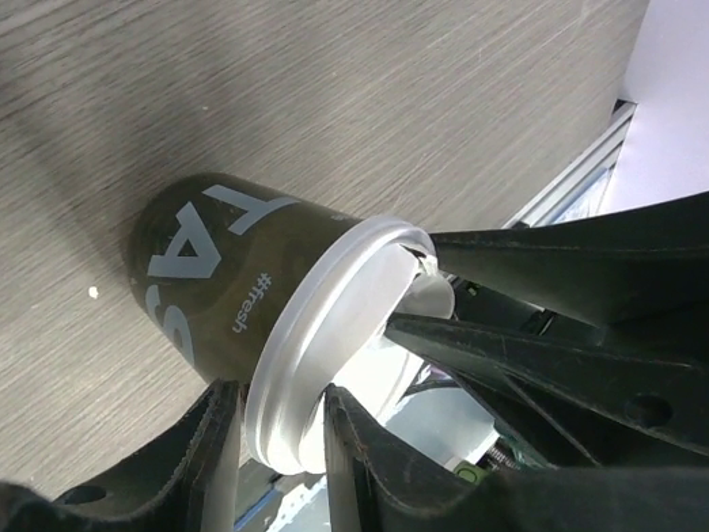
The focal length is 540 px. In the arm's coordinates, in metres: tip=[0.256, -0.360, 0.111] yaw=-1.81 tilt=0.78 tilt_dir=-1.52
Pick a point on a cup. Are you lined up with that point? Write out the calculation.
Cup: at (273, 288)
Where the gripper would land if lowered straight down: (232, 353)
Gap right in the picture ~ 0.011 m
Gap up in the picture ~ 0.021 m
Picture right, in the arm's axes = (cos(yaw), sin(yaw)) = (cos(-1.81), sin(-1.81)) = (-0.237, -0.972)
Picture up, in the arm's axes = (-sin(yaw), cos(yaw)) = (0.972, -0.237)
Move = gap right * picture right + gap up * picture up = 0.011 * (-0.237, -0.972) + 0.021 * (0.972, -0.237) = (0.018, -0.016) m
Goal = tip + move = (0.256, -0.360) + (0.018, -0.016) = (0.274, -0.376) m
Distance to move = sqrt(0.018**2 + (-0.016)**2) = 0.024 m
Lined up (within 0.02 m)? 0.024 >= 0.02, so no
